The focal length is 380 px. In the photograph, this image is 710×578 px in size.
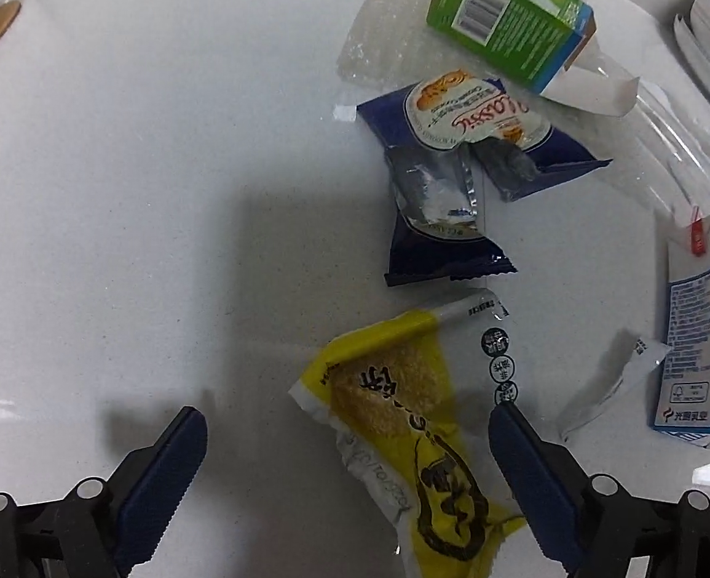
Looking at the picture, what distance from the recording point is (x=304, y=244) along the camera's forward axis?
136mm

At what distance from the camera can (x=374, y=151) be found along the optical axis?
150mm

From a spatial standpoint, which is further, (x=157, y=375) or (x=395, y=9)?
(x=395, y=9)

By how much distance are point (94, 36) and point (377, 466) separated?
0.292 meters

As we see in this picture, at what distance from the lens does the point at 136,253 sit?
0.129 metres

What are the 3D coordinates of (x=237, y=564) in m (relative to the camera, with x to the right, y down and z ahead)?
(-0.041, 0.096, 0.103)

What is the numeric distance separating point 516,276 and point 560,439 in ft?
0.223

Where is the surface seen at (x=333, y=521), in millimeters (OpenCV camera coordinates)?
(-7, 78, 111)

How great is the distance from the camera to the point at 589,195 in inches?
6.19

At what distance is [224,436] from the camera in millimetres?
115

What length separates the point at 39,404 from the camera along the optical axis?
0.109 m

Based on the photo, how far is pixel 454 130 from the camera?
112 millimetres

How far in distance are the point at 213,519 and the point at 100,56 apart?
251 mm

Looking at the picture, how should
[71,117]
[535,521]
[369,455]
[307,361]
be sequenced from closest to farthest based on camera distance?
1. [535,521]
2. [369,455]
3. [307,361]
4. [71,117]

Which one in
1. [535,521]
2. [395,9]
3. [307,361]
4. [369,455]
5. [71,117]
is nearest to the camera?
[535,521]

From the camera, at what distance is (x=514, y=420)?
0.095 meters

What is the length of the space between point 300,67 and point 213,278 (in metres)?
0.111

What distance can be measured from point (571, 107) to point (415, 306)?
0.154 metres

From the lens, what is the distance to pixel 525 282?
0.461 feet

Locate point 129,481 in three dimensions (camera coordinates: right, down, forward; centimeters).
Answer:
(-5.3, 4.4, 6.8)

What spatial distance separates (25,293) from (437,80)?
19.3 cm

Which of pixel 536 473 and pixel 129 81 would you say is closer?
pixel 536 473

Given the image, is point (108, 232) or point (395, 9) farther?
point (395, 9)
